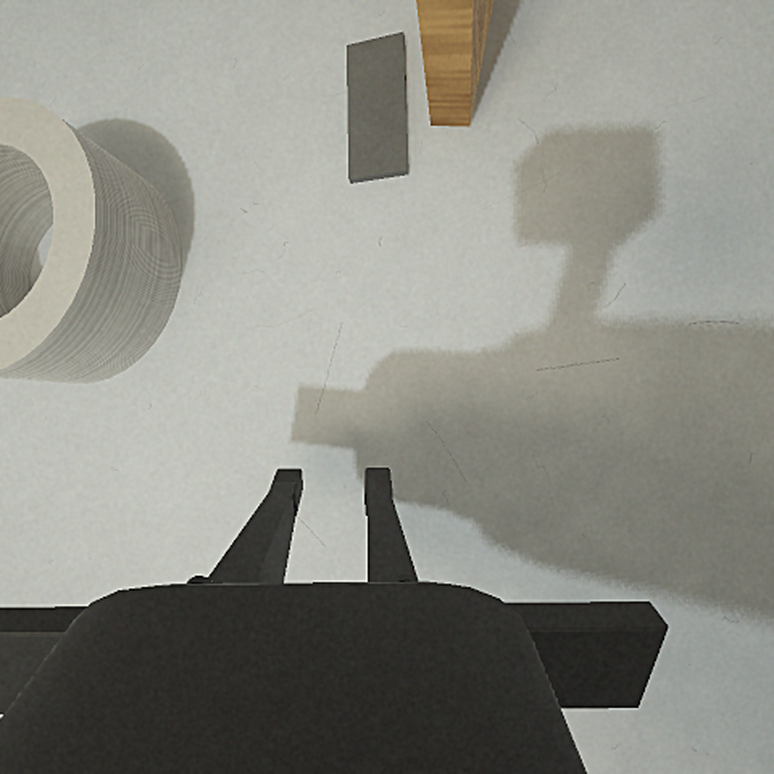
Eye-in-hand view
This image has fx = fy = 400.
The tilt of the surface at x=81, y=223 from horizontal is 0 degrees.
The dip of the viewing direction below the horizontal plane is 79 degrees.
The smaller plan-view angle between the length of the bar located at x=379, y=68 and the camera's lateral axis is 89 degrees.
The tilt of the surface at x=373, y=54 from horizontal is 0 degrees.
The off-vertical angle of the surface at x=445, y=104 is 0 degrees.
